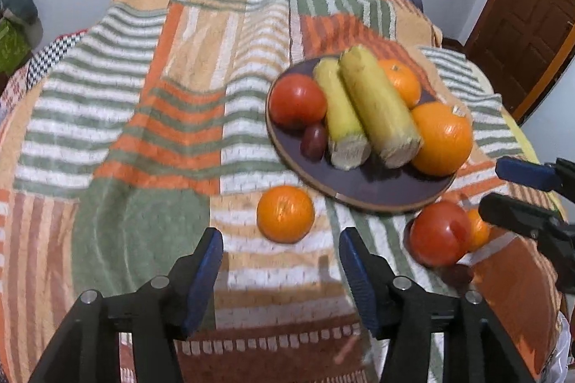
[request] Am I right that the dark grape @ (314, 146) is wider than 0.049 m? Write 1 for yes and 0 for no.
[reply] 0
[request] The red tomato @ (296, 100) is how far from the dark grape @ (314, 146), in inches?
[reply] 1.5 in
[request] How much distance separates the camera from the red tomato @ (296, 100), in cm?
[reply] 18.7 cm
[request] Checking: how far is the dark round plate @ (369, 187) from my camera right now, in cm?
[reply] 19.2 cm
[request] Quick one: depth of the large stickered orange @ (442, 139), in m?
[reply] 0.168 m
